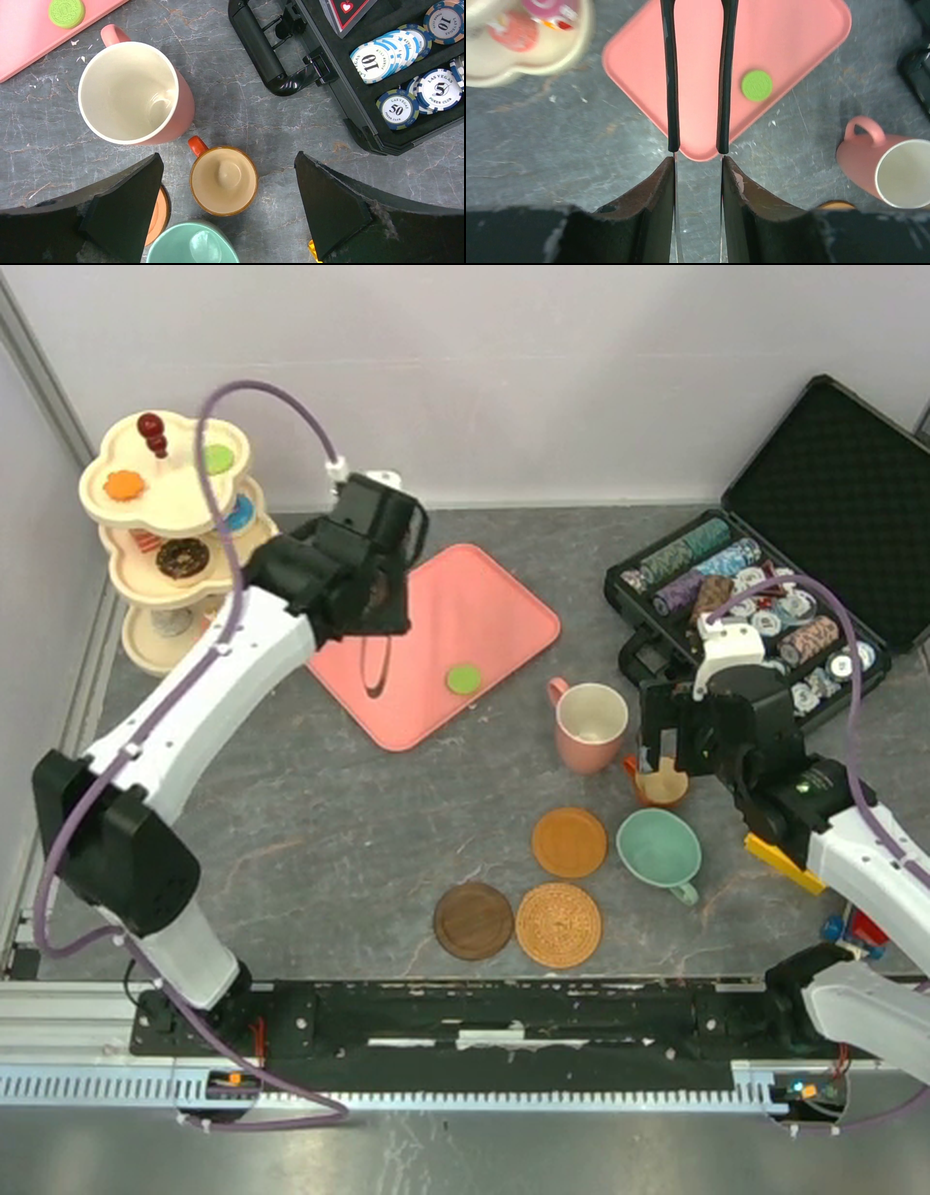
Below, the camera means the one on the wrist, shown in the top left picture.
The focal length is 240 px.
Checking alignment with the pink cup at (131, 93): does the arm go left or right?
Easy: left.
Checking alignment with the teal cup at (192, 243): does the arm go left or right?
Easy: left.
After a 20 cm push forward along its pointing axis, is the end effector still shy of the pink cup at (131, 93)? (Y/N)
N.
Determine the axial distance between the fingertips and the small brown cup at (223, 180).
I'd say 4.7 cm.
